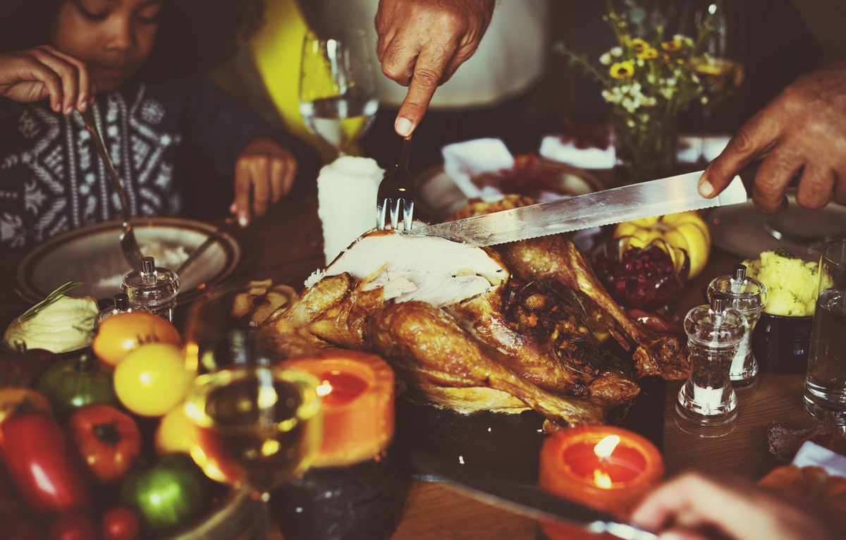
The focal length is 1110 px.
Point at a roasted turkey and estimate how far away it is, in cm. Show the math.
Pixel: (477, 325)
Edges: (271, 315), (687, 362)
Span in the image = sqrt((687 - 271)^2 + (362 - 315)^2) = 419 px
True span: about 37.5 cm
Depth = focal length * true span / span in the image = 1110 * 37.5 / 419 = 99.3 cm
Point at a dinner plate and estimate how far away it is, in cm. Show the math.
Pixel: (111, 266)
Edges: (15, 270), (240, 248)
Span in the image = sqrt((240 - 15)^2 + (270 - 248)^2) = 226 px
True span: about 24.9 cm
Depth = focal length * true span / span in the image = 1110 * 24.9 / 226 = 122.3 cm
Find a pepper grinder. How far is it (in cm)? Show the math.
Pixel: (710, 370)
Edges: (703, 436), (718, 294)
Span in the image = sqrt((718 - 703)^2 + (436 - 294)^2) = 143 px
True span: about 12.3 cm
Depth = focal length * true span / span in the image = 1110 * 12.3 / 143 = 95.5 cm
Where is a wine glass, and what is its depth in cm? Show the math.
Pixel: (337, 84)
Edges: (335, 27), (340, 154)
Span in the image = sqrt((340 - 335)^2 + (154 - 27)^2) = 127 px
True span: about 14.9 cm
Depth = focal length * true span / span in the image = 1110 * 14.9 / 127 = 130.2 cm
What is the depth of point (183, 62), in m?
1.565
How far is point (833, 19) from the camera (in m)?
1.306
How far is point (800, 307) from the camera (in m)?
1.002
